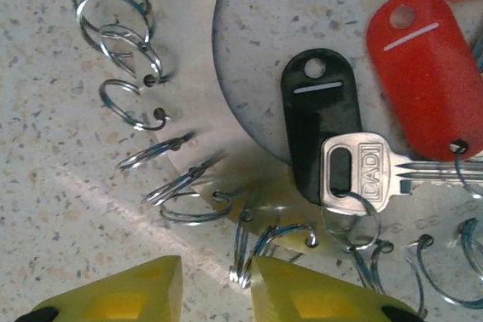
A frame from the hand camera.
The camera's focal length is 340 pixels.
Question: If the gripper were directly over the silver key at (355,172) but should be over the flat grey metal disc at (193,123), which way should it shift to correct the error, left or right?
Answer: left

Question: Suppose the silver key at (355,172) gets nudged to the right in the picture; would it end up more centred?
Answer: no

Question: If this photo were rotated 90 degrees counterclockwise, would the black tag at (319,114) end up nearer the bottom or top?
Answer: top

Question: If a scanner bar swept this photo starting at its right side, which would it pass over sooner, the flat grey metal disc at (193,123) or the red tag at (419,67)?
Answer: the red tag

